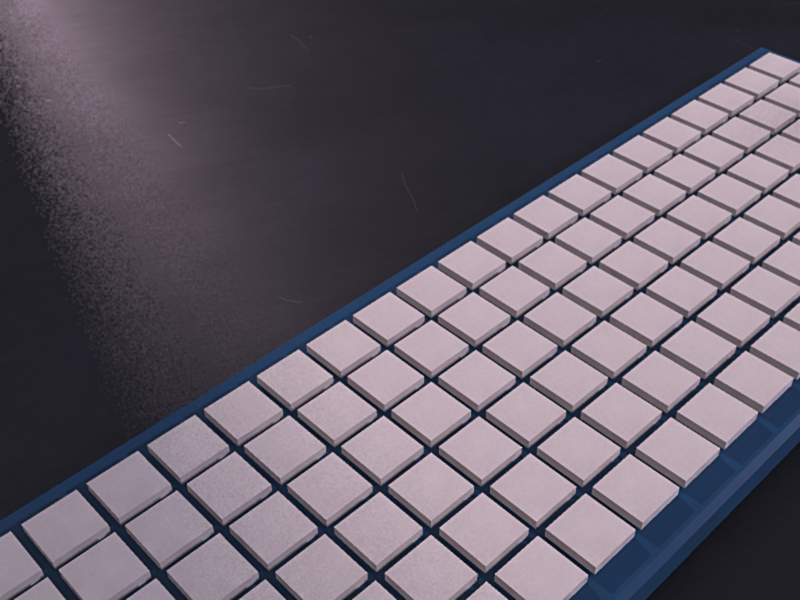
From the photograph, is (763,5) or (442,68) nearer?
(442,68)

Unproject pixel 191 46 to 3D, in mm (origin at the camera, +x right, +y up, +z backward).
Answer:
(-102, 124, -494)

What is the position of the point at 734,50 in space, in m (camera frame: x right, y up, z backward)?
(0.159, 0.119, -0.480)

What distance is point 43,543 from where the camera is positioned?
0.838ft

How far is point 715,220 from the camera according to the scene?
35.2 centimetres

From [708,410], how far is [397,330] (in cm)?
9.5

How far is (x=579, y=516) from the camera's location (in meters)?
0.258

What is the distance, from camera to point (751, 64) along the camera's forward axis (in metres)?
0.435

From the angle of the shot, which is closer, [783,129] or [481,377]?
[481,377]

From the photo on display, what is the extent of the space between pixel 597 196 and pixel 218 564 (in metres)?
0.192

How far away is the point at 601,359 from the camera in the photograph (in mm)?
301

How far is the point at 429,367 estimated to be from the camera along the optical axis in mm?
300

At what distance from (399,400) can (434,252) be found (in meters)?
0.070

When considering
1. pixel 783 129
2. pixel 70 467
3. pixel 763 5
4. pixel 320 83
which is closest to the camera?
pixel 70 467

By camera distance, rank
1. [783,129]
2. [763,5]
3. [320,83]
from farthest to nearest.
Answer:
[763,5]
[320,83]
[783,129]

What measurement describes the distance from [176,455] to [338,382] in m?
0.051

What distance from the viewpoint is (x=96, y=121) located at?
0.443 metres

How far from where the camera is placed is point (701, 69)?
467 mm

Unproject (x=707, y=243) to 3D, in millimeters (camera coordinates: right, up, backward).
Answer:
(104, 19, -342)

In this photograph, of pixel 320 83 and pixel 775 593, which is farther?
pixel 320 83

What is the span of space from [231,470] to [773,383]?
0.156 metres

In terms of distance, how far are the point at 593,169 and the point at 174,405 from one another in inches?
6.91

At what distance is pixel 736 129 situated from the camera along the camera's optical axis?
0.396m
